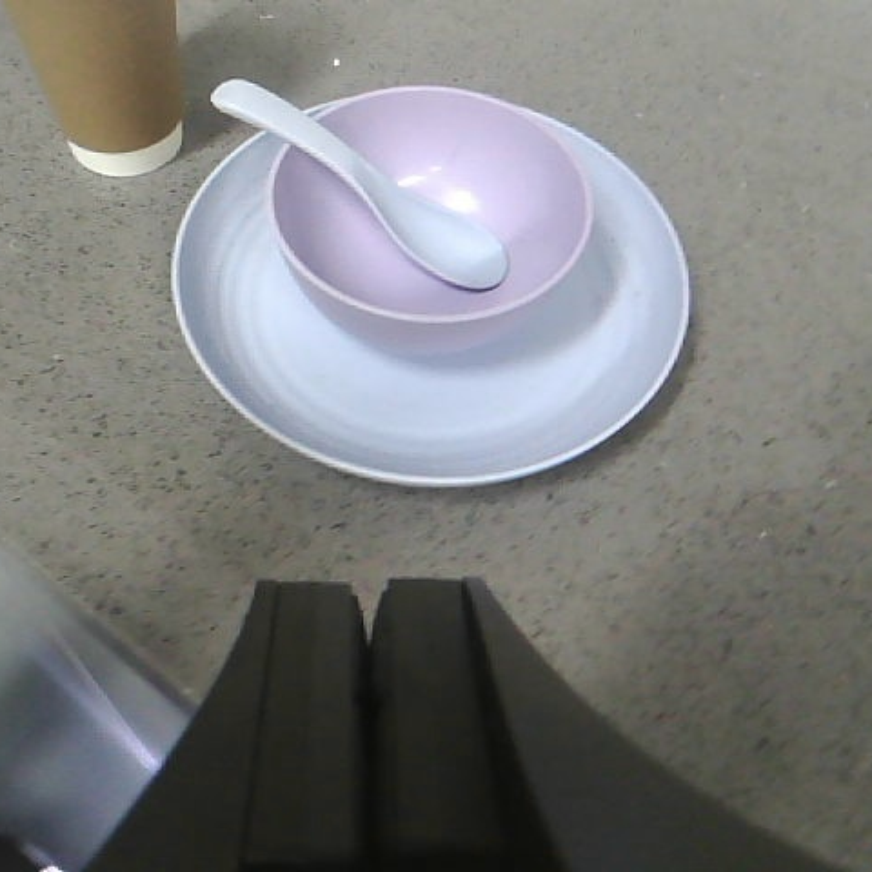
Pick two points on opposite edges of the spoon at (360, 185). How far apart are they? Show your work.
Real size ~ 14.8 cm
Opposite edges: (216, 87), (499, 281)
Apparent size = sqrt((499 - 216)**2 + (281 - 87)**2) = 343 px
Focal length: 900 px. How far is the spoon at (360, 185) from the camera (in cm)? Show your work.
Depth = focal length * real size / apparent size = 900 * 14.8 / 343 = 38.8 cm
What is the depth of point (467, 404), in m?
0.38
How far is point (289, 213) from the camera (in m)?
0.39
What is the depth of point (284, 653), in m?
0.09
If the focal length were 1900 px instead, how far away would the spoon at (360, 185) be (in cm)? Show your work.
Depth = focal length * real size / apparent size = 1900 * 14.8 / 343 = 82.0 cm
